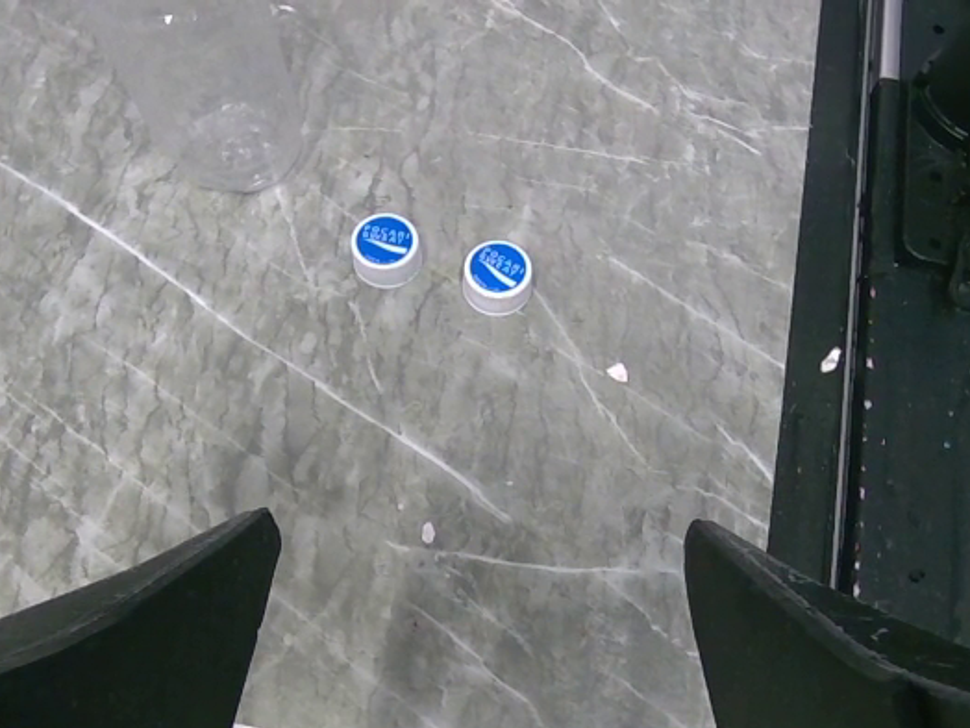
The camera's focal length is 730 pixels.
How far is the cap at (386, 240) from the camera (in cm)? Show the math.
True span ~ 3.2 cm
Edge pixels: (386, 213), (386, 288)
Span in the image = 288 - 213 = 75 px
Distance from the camera = focal length * true span / span in the image = 730 * 3.2 / 75 = 31.1 cm
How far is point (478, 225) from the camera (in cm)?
33.5
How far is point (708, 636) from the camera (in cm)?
13.6
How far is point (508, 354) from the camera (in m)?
0.313
